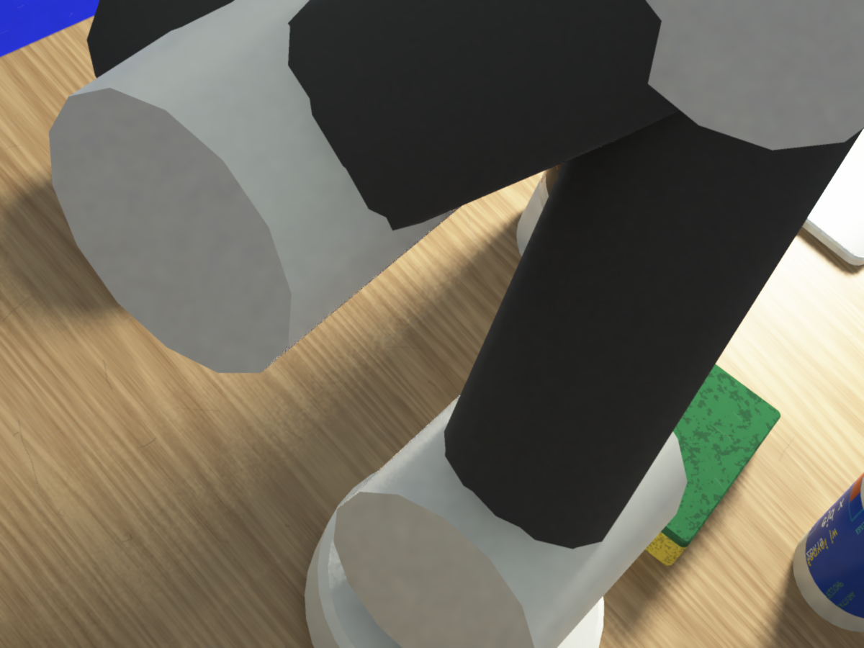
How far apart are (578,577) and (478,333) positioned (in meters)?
0.248

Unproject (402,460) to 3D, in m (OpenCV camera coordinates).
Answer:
(-0.012, 0.056, 0.739)

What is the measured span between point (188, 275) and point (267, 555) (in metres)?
0.303

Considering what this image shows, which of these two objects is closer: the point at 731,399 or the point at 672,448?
the point at 672,448

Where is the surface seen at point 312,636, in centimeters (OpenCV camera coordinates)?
(-5.5, 14.2, 82.4)

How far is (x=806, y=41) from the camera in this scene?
0.467 meters

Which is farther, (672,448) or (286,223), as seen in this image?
(672,448)

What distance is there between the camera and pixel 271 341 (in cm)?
56.2

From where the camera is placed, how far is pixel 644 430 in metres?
0.652

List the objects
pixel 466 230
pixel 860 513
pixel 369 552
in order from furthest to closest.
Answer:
pixel 466 230 → pixel 860 513 → pixel 369 552

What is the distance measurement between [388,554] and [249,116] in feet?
0.863

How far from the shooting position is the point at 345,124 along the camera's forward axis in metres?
0.542

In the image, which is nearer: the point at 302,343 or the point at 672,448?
the point at 672,448

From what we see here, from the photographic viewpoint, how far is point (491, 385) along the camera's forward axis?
67.5 cm

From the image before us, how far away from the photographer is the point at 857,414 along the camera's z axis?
993 mm

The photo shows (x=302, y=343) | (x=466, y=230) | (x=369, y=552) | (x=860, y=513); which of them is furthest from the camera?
(x=466, y=230)

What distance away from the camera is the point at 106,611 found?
0.810 m

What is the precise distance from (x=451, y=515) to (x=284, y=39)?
22.5cm

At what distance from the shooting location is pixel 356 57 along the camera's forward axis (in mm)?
537

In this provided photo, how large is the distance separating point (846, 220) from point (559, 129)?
0.573 metres

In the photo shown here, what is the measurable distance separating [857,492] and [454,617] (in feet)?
0.783

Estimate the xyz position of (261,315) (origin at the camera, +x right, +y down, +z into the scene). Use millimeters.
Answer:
(-53, -3, 557)

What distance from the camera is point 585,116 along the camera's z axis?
0.521 metres
